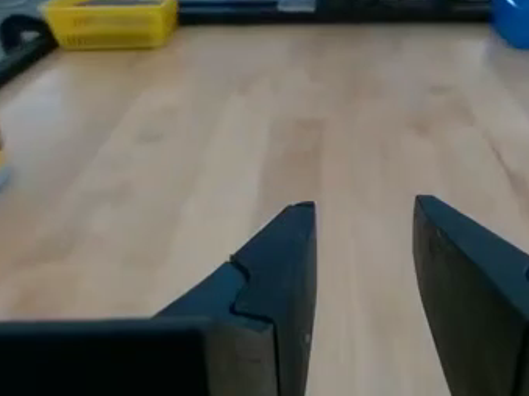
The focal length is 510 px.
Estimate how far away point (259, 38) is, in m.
0.657
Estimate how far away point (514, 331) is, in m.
0.063
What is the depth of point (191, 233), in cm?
32.8
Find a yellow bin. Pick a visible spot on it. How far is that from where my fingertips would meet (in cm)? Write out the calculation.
Where the fingertips would meet: at (361, 214), depth: about 11.0 cm
Yellow bin: at (103, 17), depth: about 61.4 cm
Ahead = object depth - fingertip depth = 61.4 - 11.0 = 50.4 cm
Right of the fingertips: about -26.7 cm
Down from the fingertips: about -15.1 cm
Straight-line distance = sqrt(ahead^2 + right^2 + down^2) = sqrt(50.4^2 + (-26.7)^2 + (-15.1)^2) = 59.0 cm
